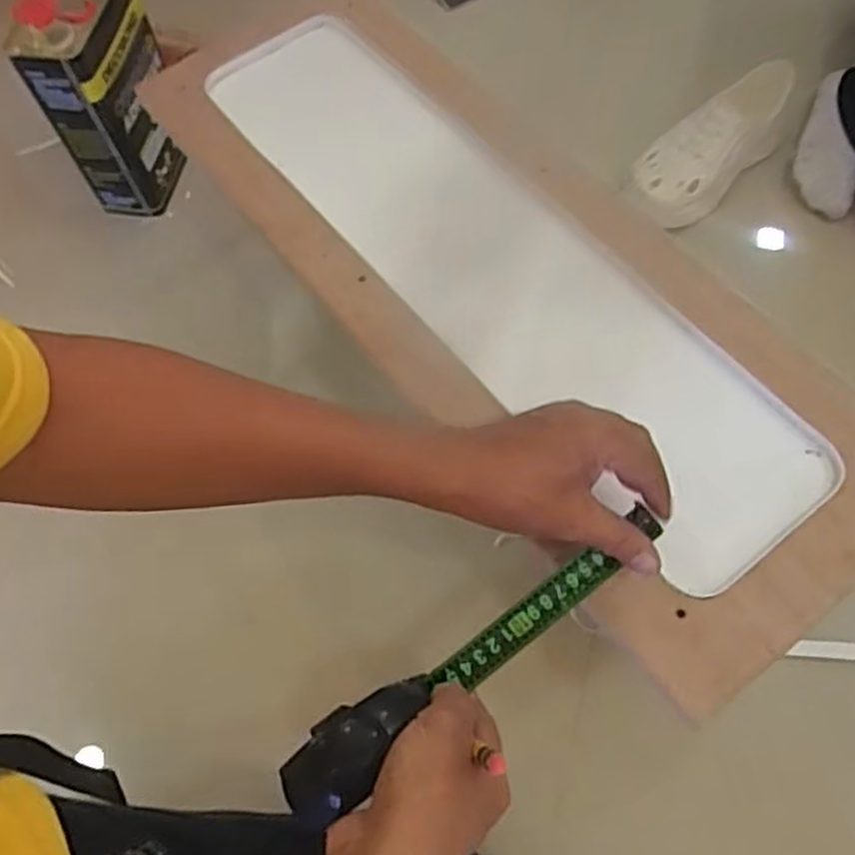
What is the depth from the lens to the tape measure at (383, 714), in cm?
41.1
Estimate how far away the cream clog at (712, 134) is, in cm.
91.7
